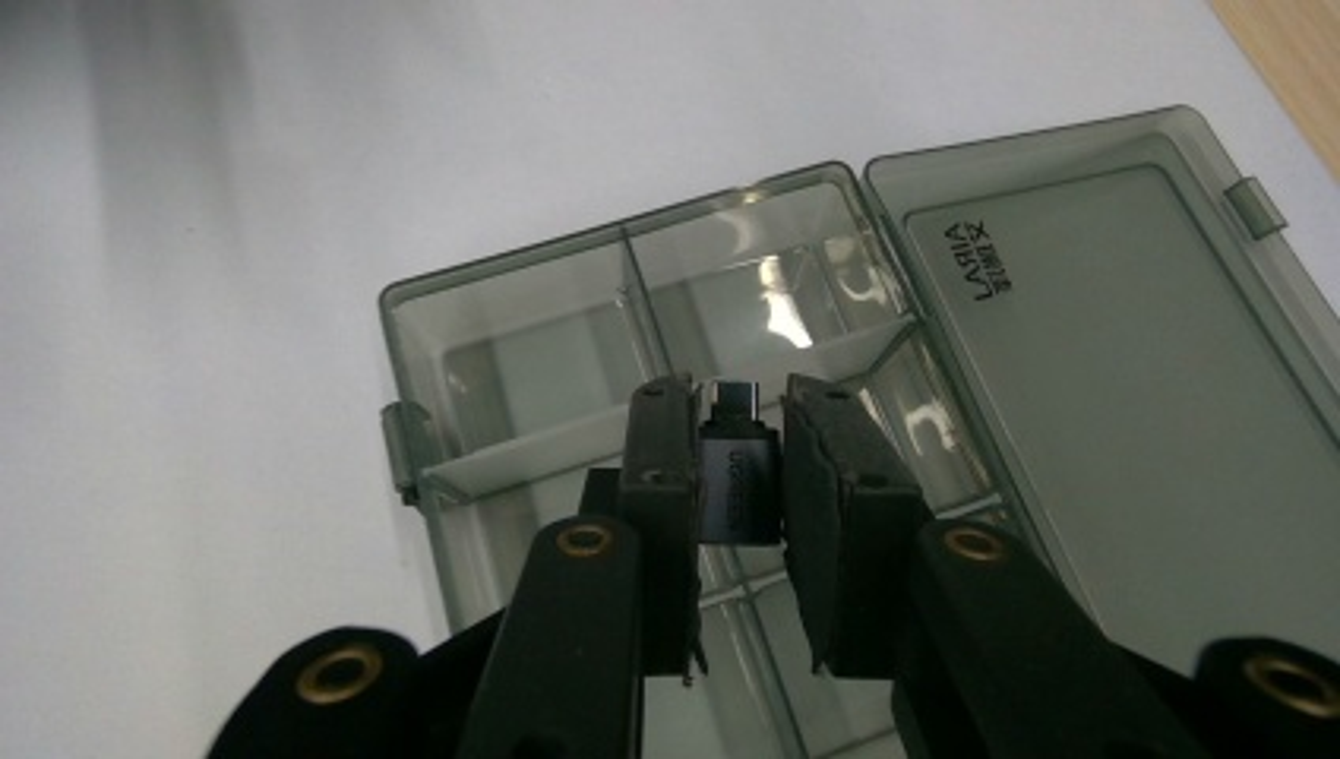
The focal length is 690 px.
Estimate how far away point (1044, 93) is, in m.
0.25
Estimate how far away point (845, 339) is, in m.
0.17
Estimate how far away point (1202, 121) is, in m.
0.23
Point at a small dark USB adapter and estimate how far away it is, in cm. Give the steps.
Position in the image: (737, 441)
Edges: (739, 384), (739, 542)
Span in pixels = 542 − 384 = 158 px
True span ≈ 2.2 cm
Depth = focal length × true span ÷ span in pixels = 690 × 2.2 ÷ 158 = 9.6 cm
